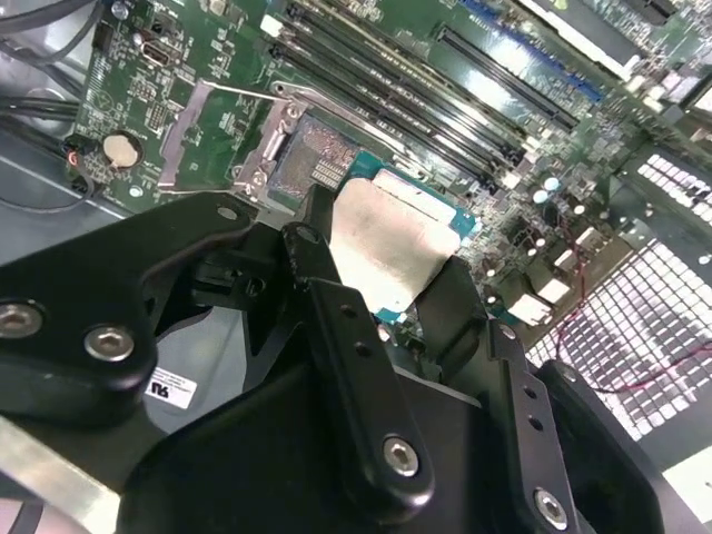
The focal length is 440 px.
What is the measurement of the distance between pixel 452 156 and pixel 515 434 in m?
0.202

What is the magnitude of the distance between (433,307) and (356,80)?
0.144 m

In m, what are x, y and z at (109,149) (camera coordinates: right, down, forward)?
(-0.145, -0.068, 0.259)

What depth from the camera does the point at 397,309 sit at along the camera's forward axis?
16.4 cm

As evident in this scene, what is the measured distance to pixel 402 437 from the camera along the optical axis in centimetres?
6.6

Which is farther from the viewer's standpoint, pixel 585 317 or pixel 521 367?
pixel 585 317

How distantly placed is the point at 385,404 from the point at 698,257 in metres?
0.211

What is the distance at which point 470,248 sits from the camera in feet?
0.952

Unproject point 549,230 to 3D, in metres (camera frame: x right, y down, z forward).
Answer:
(0.124, -0.021, 0.279)

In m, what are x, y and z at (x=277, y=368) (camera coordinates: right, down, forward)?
(-0.017, 0.023, 0.096)

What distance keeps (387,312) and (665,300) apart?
147 mm

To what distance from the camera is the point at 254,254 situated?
0.108 metres

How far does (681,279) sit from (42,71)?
0.367 m

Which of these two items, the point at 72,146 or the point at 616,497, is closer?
the point at 616,497

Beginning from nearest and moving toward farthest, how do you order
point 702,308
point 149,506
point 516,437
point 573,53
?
1. point 149,506
2. point 516,437
3. point 573,53
4. point 702,308

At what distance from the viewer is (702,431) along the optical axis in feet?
0.543

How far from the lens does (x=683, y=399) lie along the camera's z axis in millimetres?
182

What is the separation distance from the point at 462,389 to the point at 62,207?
0.818ft

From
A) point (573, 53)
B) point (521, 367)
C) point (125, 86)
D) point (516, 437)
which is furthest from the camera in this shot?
point (125, 86)

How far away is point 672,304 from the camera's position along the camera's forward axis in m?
0.209

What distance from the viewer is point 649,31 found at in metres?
0.219

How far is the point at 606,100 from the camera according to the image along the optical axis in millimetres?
235

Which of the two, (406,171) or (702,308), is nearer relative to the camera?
(702,308)
